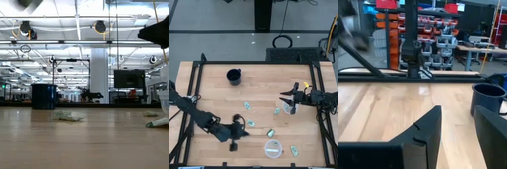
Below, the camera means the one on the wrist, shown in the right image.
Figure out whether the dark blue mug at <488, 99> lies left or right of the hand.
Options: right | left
right

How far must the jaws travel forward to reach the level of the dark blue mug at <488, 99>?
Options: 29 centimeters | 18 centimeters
29 centimeters

